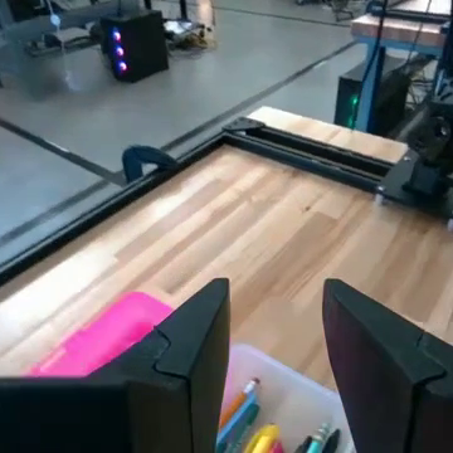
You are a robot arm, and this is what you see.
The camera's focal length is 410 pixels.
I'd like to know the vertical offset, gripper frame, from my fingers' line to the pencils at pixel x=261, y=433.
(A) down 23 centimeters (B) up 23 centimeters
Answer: A
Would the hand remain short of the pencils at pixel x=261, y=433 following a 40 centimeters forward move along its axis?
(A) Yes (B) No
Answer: B
